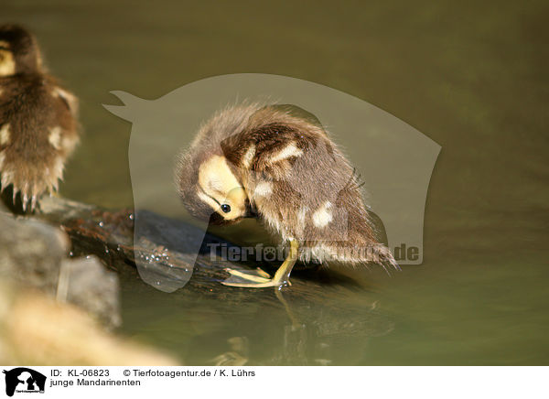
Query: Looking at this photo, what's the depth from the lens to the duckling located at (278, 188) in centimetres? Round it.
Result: 35
